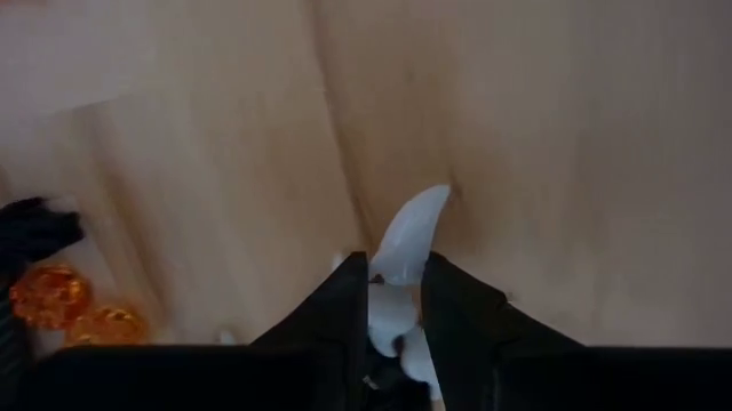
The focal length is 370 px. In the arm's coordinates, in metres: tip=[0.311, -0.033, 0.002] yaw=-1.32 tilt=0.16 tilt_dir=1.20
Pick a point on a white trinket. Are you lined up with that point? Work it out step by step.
White trinket: at (408, 233)
Spot straight below the gripper: (403, 273)
Gap right in the image ≈ 0.002 m
Gap up in the image ≈ 0.012 m
Image right, in the arm's axes = (cos(yaw), sin(yaw)) = (cos(-1.32), sin(-1.32)) = (0.248, -0.969)
Image up, in the arm's axes = (-sin(yaw), cos(yaw)) = (0.969, 0.248)
Move = gap right × image right + gap up × image up = 0.002 × (0.248, -0.969) + 0.012 × (0.969, 0.248) = (0.012, 0.001) m
Target = tip + move = (0.311, -0.033) + (0.012, 0.001) = (0.323, -0.032) m
Length of the move = √(0.012² + 0.001²) = 0.012 m
Lined up (within 0.02 m)? 0.012 < 0.02, so yes
